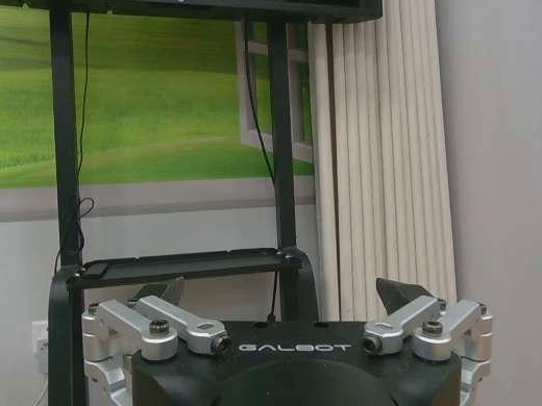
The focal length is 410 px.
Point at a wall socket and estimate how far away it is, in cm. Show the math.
Position in the image: (38, 332)
Opposite edges: (40, 321), (40, 372)
Size in pixels = 372 - 321 = 51 px
Physical size ≈ 13.2 cm
Distance = focal length · physical size / size in pixels = 410 · 13.2 / 51 = 106.1 cm
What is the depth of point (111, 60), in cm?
107.8
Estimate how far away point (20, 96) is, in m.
1.03
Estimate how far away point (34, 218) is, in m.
1.04
